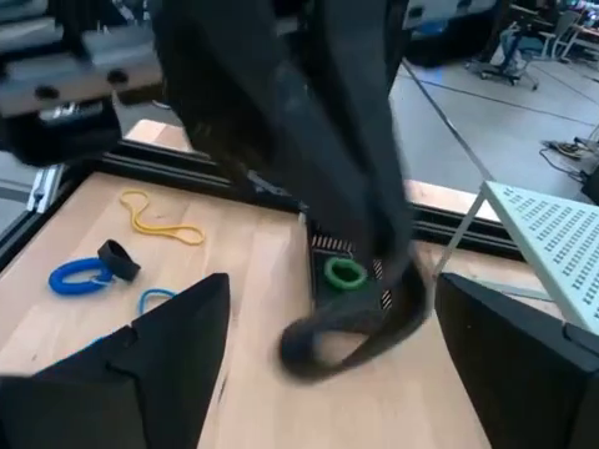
Input: At what distance from the camera does the point at (x=187, y=381) appear?
Output: 7.6 cm
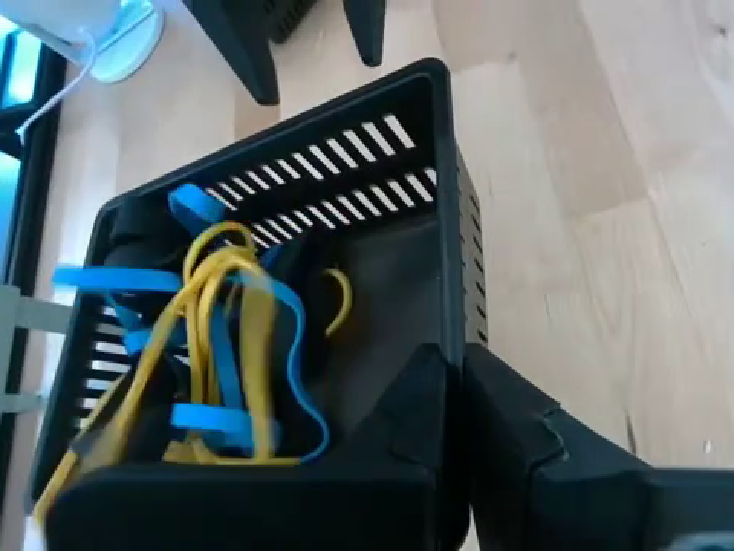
Input: At what distance from the camera does the point at (x=575, y=410) appear?
Output: 24.6 cm
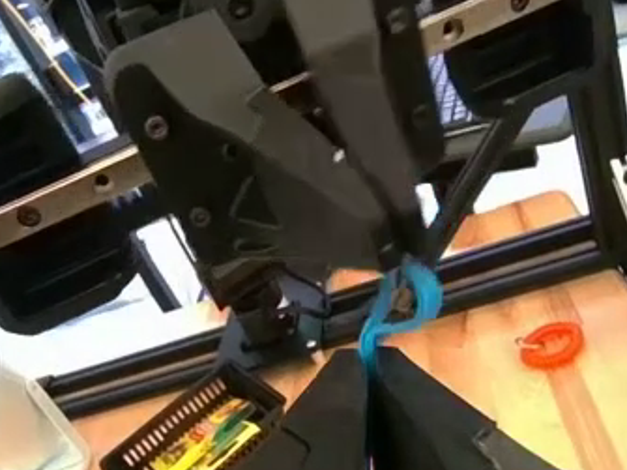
Input: At what distance from the camera does the point at (x=257, y=392) appear?
Output: 55.5 cm
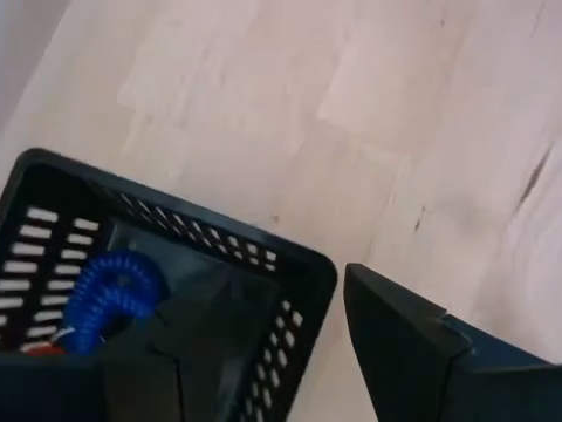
Input: At what distance from the camera does the point at (x=500, y=122) appear?
Output: 17.7 cm
